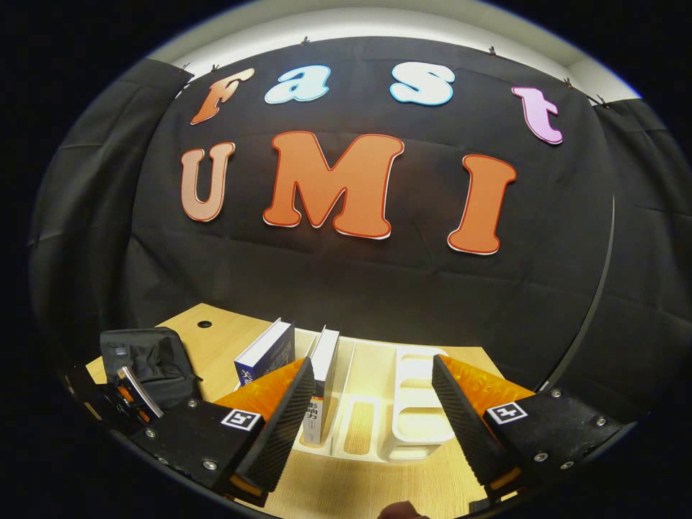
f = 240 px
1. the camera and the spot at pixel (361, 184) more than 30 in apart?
No.
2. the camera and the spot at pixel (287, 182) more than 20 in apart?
Yes.
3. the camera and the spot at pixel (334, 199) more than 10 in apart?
Yes.
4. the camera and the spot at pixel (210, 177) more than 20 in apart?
Yes.
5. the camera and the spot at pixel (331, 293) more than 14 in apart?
Yes.
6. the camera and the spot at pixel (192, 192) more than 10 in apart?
Yes.
